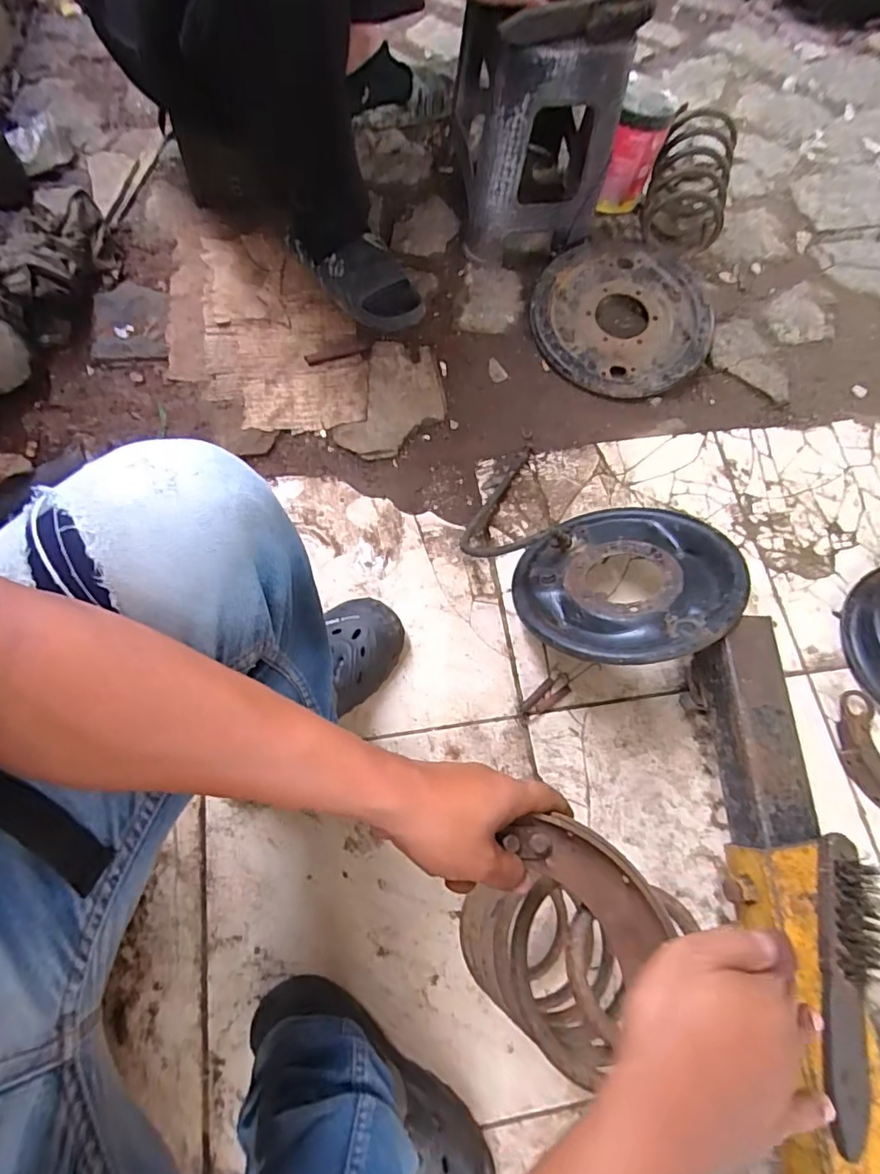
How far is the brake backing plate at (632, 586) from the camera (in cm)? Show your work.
Endpoints: (511, 586), (751, 586)
True span ≈ 30.5 cm
Span in pixels = 751 - 511 = 240 px
Focal length ≈ 550 px
Distance = focal length * true span / span in pixels = 550 * 30.5 / 240 = 69.9 cm
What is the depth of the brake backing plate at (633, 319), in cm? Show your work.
Endpoints: (529, 319), (714, 319)
True span ≈ 31.9 cm
Span in pixels = 714 - 529 = 185 px
Distance = focal length * true span / span in pixels = 550 * 31.9 / 185 = 94.8 cm
